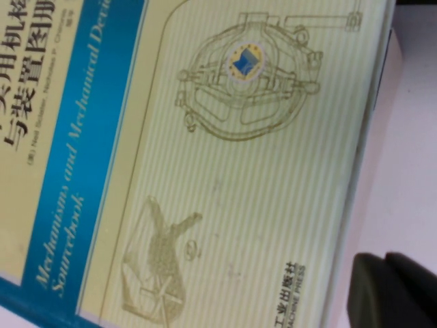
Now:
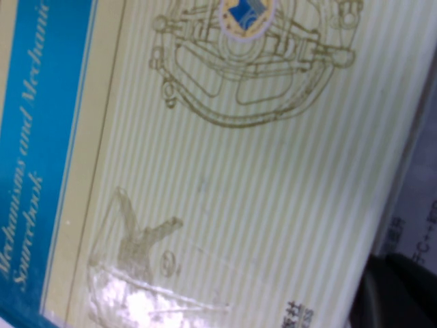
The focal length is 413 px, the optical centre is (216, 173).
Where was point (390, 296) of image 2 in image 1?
on the gripper
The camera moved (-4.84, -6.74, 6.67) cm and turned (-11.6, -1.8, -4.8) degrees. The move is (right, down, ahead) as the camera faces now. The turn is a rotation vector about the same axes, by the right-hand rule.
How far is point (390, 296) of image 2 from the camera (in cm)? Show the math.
Same point in image 1: it moves with the camera, so can't triangulate
Estimated depth ≈ 9.1 cm
